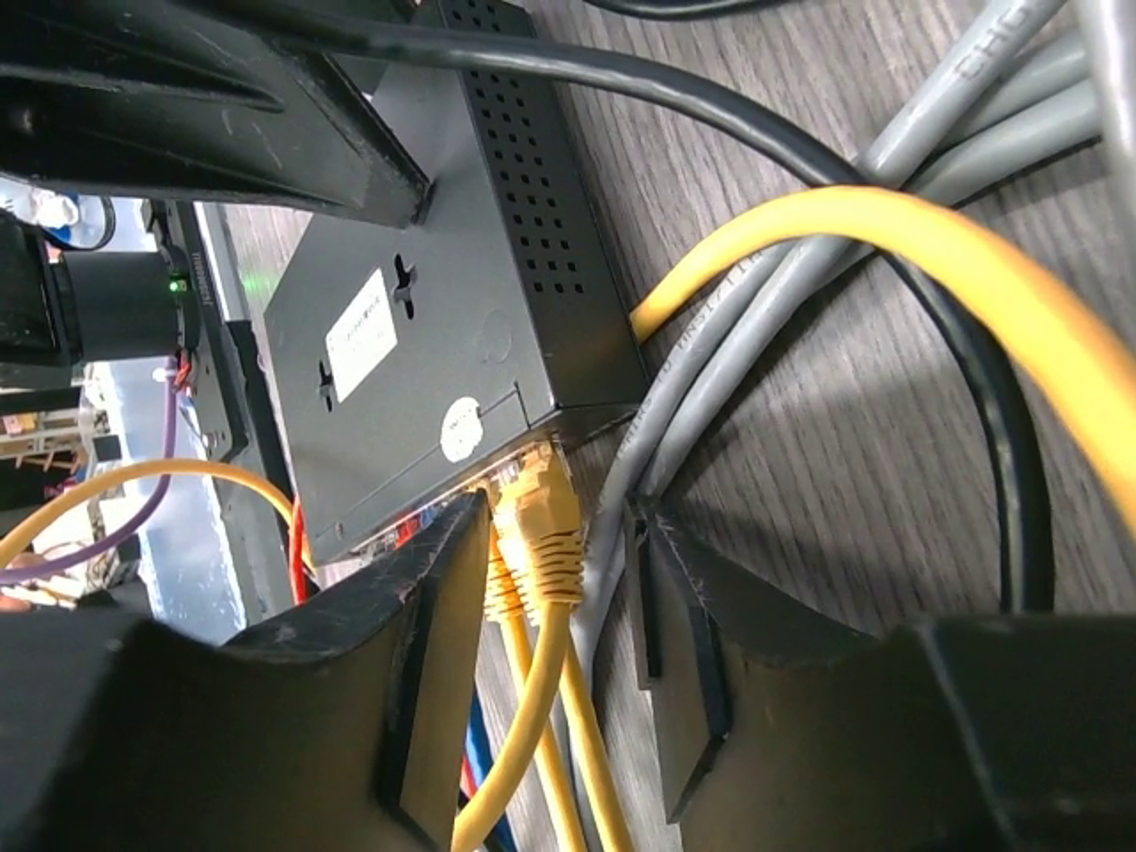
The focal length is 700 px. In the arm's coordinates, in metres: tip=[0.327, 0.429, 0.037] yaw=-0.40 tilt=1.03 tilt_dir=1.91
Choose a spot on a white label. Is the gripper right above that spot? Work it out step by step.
White label: pixel (464, 430)
Going straight down, the gripper lands at: (557, 508)
Gap right in the picture ≈ -0.016 m
Gap up in the picture ≈ 0.016 m
Picture right, in the arm's axes = (cos(yaw), sin(yaw)) = (cos(-0.40), sin(-0.40)) = (0.921, -0.389)
Picture up, in the arm's axes = (-sin(yaw), cos(yaw)) = (0.389, 0.921)
Move = gap right × picture right + gap up × picture up = -0.016 × (0.921, -0.389) + 0.016 × (0.389, 0.921) = (-0.009, 0.021) m
Target = tip + move = (0.327, 0.429) + (-0.009, 0.021) = (0.318, 0.450) m
Distance to move = √((-0.009)² + 0.021²) = 0.023 m
Lined up (within 0.02 m)? 0.023 ≥ 0.02, so no
